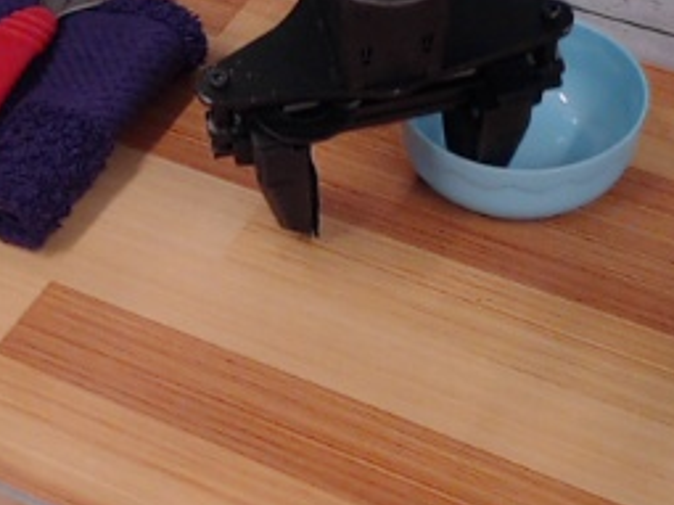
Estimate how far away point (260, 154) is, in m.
0.435
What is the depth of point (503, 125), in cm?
45.0
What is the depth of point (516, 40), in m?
0.429
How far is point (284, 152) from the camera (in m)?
0.435
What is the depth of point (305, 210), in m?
0.466
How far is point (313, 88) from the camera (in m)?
0.424
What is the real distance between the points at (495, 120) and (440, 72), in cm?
2.9
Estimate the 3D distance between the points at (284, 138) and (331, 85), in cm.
2.1
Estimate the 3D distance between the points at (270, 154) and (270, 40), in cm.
3.1
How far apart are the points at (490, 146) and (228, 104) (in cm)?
8.2
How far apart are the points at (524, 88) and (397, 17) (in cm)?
5.6
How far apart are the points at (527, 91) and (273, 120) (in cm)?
7.0
